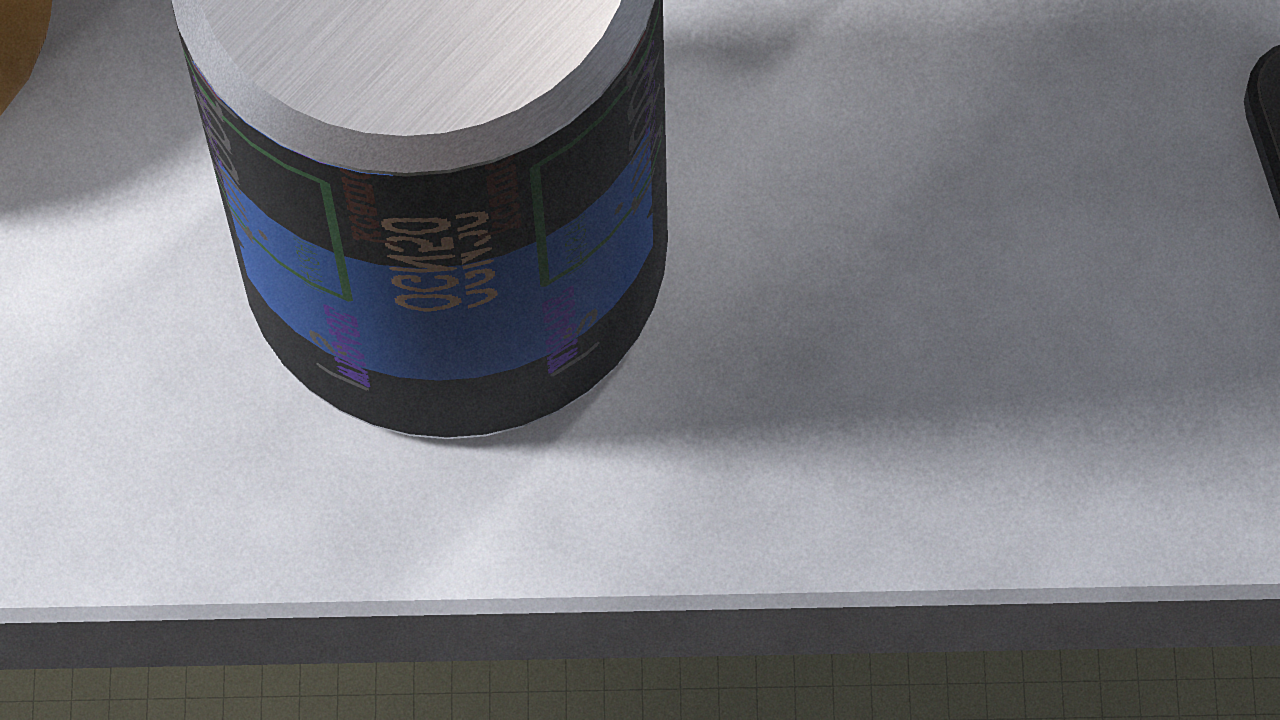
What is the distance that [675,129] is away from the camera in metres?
0.694

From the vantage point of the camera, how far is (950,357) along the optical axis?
676 millimetres

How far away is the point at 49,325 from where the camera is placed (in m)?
0.681

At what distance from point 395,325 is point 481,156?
0.059 metres

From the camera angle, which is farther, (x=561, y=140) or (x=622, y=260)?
(x=622, y=260)

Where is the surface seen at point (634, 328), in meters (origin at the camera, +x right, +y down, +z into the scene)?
(-0.001, -0.005, 0.667)

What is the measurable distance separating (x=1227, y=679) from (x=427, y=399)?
3.196ft

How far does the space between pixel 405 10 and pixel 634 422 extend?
116mm

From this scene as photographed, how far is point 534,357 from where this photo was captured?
2.110 feet

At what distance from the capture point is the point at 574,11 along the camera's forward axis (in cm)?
57.9

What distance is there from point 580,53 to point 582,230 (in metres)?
0.044

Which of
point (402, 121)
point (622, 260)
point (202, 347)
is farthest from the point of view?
point (202, 347)

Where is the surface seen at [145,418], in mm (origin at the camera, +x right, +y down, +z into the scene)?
(-85, 10, 673)

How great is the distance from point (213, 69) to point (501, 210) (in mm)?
48

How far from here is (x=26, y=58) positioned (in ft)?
2.191

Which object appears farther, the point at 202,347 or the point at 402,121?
the point at 202,347

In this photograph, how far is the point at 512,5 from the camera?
579 millimetres

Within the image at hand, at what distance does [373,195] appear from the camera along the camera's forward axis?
1.906ft

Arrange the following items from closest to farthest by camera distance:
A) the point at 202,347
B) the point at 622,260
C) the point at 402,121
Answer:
the point at 402,121 → the point at 622,260 → the point at 202,347

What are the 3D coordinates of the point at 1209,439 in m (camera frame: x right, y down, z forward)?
(0.097, 0.014, 0.669)

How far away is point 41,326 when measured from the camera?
26.79 inches

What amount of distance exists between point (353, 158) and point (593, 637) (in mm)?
130

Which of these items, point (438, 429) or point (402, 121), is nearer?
point (402, 121)
